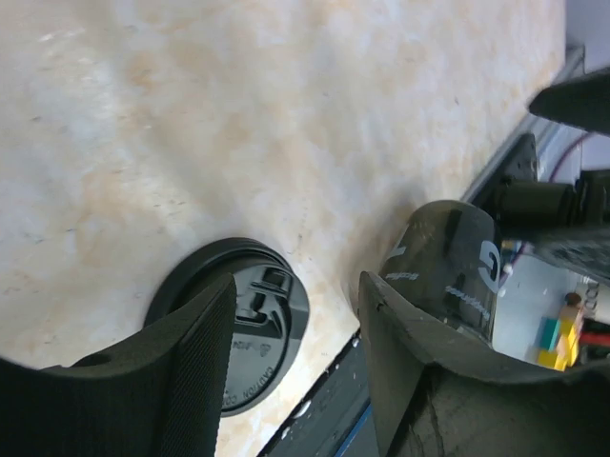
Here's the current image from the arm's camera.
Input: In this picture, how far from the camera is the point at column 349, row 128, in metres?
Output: approximately 0.249 m
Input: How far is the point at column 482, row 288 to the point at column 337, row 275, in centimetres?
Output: approximately 8.8 cm
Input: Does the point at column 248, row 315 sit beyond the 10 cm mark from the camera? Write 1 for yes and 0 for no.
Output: 1
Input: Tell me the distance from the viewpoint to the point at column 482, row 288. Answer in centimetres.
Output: approximately 25.0 cm
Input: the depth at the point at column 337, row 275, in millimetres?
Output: approximately 266 mm
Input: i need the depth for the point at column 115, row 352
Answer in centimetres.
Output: approximately 7.7 cm
